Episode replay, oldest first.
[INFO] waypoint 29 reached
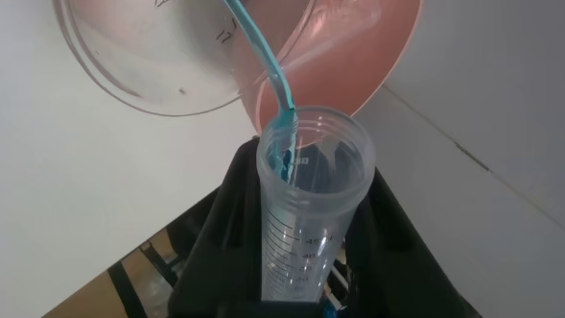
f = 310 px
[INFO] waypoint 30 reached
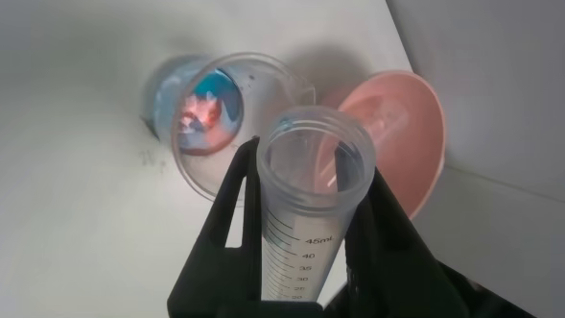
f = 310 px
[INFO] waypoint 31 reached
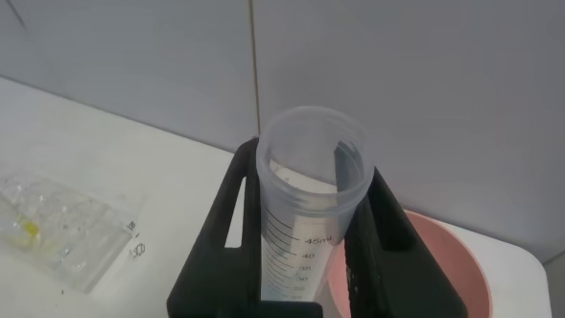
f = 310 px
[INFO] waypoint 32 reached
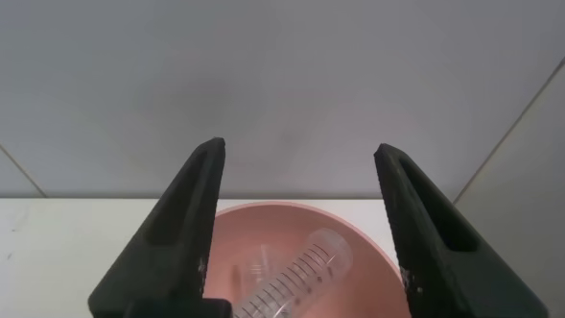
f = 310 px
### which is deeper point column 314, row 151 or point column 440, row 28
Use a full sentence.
Comparing how far point column 314, row 151 and point column 440, row 28 are from the camera, the farther is point column 314, row 151.

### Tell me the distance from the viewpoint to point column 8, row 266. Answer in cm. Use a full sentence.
The camera is separated from point column 8, row 266 by 23.4 centimeters.

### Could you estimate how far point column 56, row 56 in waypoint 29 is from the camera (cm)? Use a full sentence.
The camera's distance to point column 56, row 56 in waypoint 29 comes out to 16.5 centimeters.

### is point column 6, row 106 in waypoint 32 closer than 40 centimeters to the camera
yes

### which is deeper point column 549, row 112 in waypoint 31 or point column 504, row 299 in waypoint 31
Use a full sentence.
Of point column 549, row 112 in waypoint 31 and point column 504, row 299 in waypoint 31, the one with the larger depth is point column 504, row 299 in waypoint 31.

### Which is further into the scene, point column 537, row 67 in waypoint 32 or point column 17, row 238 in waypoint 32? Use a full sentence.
In terms of distance to the camera, between point column 537, row 67 in waypoint 32 and point column 17, row 238 in waypoint 32 the larger belongs to point column 17, row 238 in waypoint 32.

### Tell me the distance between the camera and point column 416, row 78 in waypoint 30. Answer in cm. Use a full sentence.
From where the picture was taken, point column 416, row 78 in waypoint 30 is about 25.7 centimeters away.

